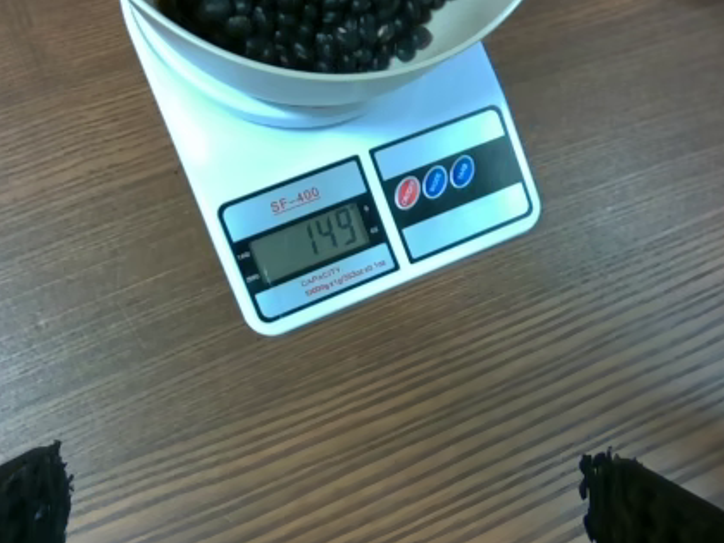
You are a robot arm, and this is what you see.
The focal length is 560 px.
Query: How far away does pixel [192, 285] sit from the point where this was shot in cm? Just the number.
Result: 25.6
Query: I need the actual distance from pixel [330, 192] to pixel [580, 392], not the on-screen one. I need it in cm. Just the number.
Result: 16.3
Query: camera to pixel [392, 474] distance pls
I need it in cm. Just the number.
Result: 26.6
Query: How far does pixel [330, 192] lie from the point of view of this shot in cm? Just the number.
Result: 25.2
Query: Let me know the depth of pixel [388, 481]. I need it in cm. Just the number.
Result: 26.6
